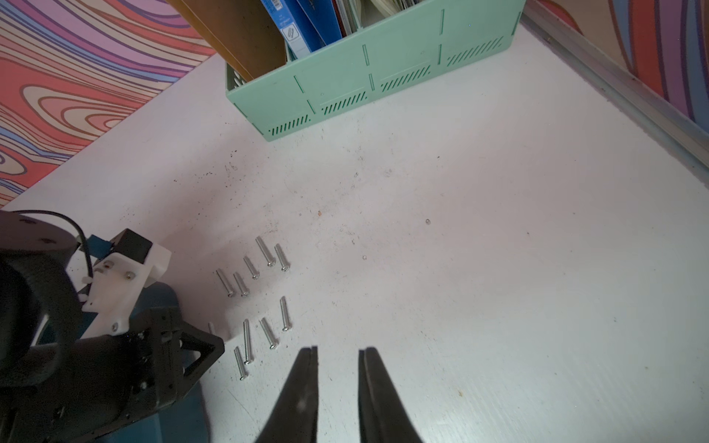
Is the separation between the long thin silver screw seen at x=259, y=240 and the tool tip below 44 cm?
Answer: Yes
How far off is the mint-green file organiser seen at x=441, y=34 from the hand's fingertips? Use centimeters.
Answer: 31.0 cm
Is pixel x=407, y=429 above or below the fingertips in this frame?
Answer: Below
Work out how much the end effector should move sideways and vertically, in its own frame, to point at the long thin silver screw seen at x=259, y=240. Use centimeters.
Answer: Left 11.3 cm; down 7.6 cm
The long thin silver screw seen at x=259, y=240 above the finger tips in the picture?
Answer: Yes
